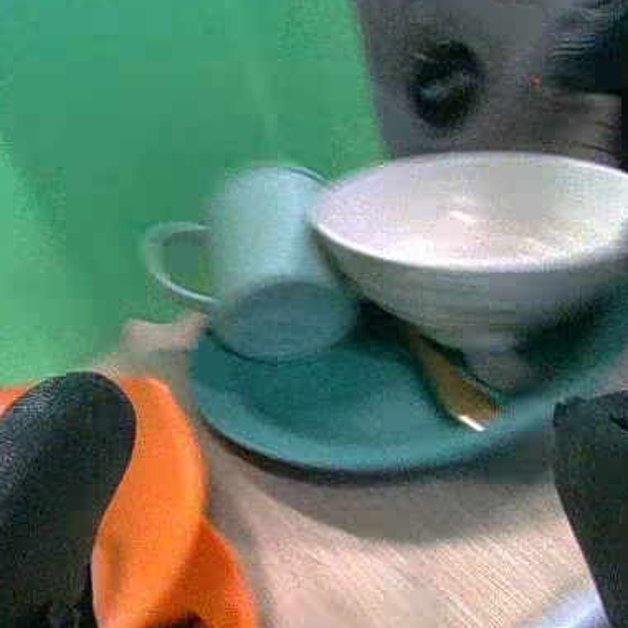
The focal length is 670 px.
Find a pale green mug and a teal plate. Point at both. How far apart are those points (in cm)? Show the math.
Pale green mug: at (280, 306), depth ≈ 31.6 cm
Teal plate: at (349, 409), depth ≈ 31.0 cm
Gap across the image ≈ 5.7 cm
Depth gap = 31.6 - 31.0 = 0.6 cm
Distance = √(gap across the image² + depth gap²) = √(5.7² + 0.6²) = 5.7 cm
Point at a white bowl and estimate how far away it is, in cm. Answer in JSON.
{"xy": [485, 245], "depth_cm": 33.5}
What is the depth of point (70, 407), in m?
0.08
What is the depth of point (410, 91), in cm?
72.0
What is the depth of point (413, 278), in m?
0.26
